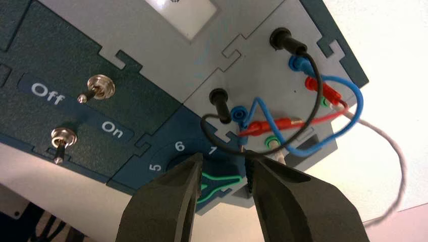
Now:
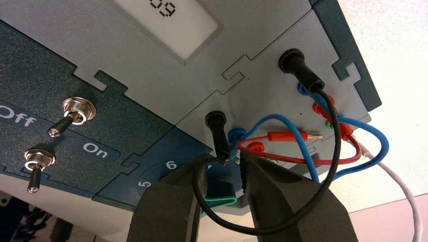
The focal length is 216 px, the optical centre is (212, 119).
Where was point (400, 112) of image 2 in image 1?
[389, 90]
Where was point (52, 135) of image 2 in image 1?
[80, 101]
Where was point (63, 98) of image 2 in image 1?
[88, 76]
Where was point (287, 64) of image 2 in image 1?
[277, 41]
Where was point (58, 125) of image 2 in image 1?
[84, 93]
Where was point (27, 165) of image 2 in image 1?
[53, 141]
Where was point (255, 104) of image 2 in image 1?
[252, 81]
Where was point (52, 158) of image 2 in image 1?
[75, 136]
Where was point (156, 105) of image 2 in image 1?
[166, 83]
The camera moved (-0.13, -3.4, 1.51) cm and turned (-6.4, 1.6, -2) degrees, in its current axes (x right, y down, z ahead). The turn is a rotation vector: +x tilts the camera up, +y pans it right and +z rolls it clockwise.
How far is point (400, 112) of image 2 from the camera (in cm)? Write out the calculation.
Match in image 1: (389, 90)
Lens distortion: small
With the camera's turn undone = (389, 90) rotated by (6.4, -1.6, 2) degrees = (384, 72)
Parallax in y = 72 − 112 = -40 px
Pixels from centre = 72 − 119 = -47 px
Depth = (focal length × move down − pixels from centre × move ahead) ÷ parallax = (216 × (-3.4) − (-47) × 1.51) ÷ (-40) = (-734.4 − (-70.97)) ÷ (-40) = -663.43 ÷ (-40) = 16.6 cm
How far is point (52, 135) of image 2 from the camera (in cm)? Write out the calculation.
Match in image 1: (80, 101)
Lens distortion: small
With the camera's turn undone = (80, 101) rotated by (6.4, -1.6, 2) degrees = (70, 71)
Parallax in y = 71 − 135 = -64 px
Pixels from centre = 71 − 119 = -48 px
Depth = (focal length × move down − pixels from centre × move ahead) ÷ parallax = (216 × (-3.4) − (-48) × 1.51) ÷ (-64) = (-734.4 − (-72.48)) ÷ (-64) = -661.92 ÷ (-64) = 10.3 cm
